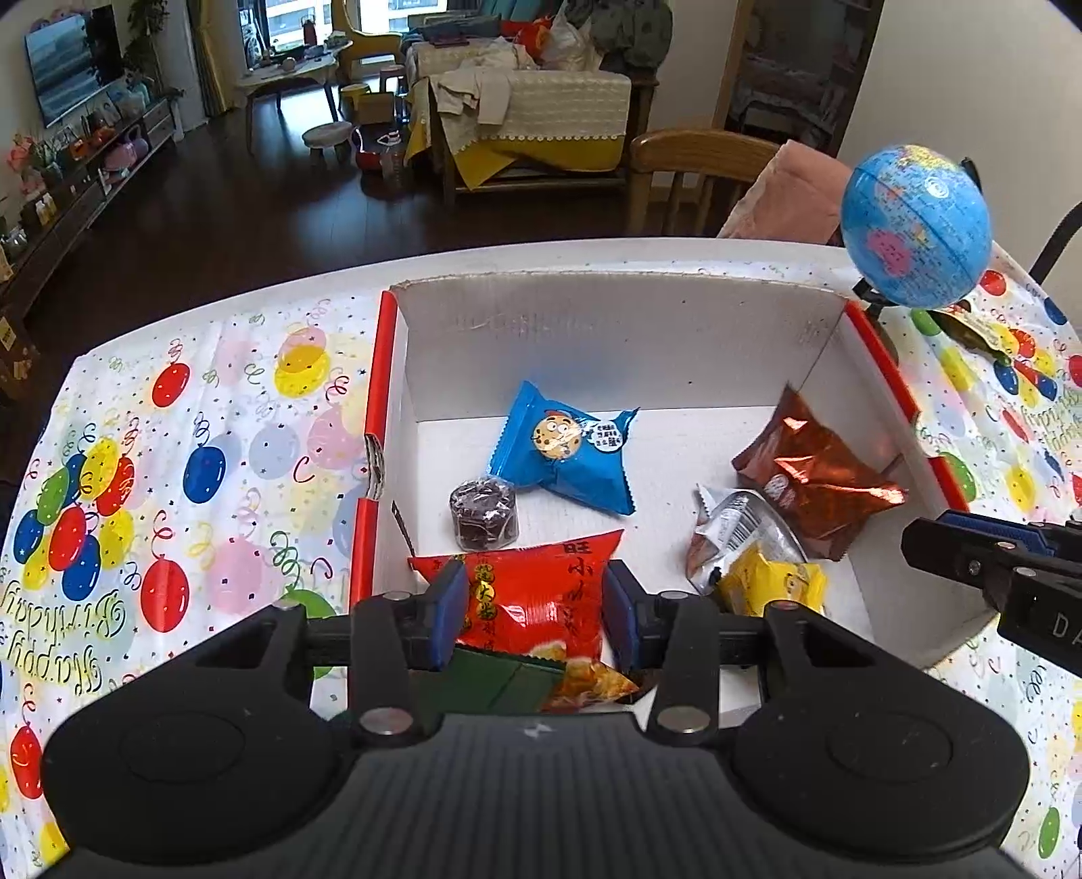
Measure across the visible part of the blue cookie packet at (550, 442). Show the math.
Physical size ≈ 6.8 cm
Endpoints: (503, 430), (621, 460)
Size in pixels = sqrt((621 - 503)^2 + (460 - 430)^2) = 122 px
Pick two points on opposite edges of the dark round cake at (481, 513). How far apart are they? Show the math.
Physical size ≈ 3.3 cm
Endpoints: (452, 516), (516, 510)
Size in pixels = sqrt((516 - 452)^2 + (516 - 510)^2) = 64 px
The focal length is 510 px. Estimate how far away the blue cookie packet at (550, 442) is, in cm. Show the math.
Distance = focal length * physical size / size in pixels = 510 * 6.8 / 122 = 28.4 cm
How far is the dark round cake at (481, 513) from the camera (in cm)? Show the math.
Distance = focal length * physical size / size in pixels = 510 * 3.3 / 64 = 26.3 cm
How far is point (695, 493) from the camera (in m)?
0.301
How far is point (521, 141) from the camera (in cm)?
157.4
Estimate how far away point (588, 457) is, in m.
0.273
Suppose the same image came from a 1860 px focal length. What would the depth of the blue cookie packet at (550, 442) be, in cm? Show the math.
Distance = focal length * physical size / size in pixels = 1860 * 6.8 / 122 = 103.7 cm
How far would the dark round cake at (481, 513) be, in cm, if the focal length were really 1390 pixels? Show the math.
Distance = focal length * physical size / size in pixels = 1390 * 3.3 / 64 = 71.7 cm
